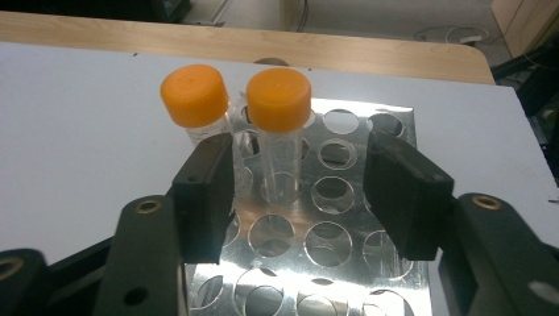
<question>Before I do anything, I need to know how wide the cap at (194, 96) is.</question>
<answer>0.8 in.</answer>
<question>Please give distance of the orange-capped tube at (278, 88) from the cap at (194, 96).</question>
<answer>1.0 in.</answer>
